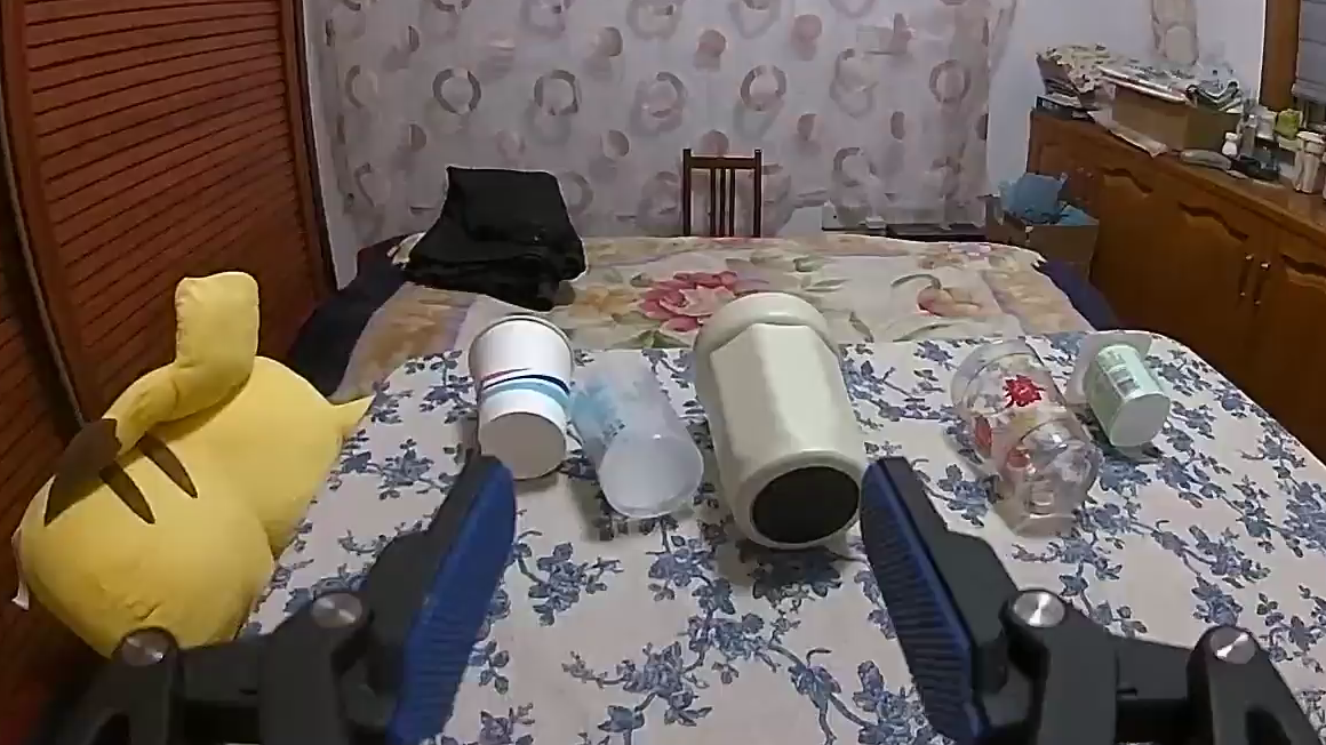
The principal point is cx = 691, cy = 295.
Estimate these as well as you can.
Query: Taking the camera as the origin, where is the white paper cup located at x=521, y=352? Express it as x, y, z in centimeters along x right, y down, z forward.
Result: (-10.0, 3.7, 40.9)
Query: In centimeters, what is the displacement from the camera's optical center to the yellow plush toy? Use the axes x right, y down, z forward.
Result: (-45.0, 19.1, 45.6)
